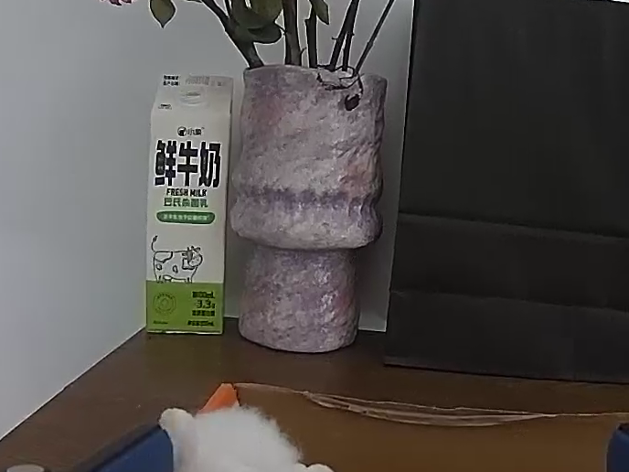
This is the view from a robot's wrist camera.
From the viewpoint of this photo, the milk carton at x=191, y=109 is 57.2 cm away.
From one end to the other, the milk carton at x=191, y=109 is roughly 23.4 cm.
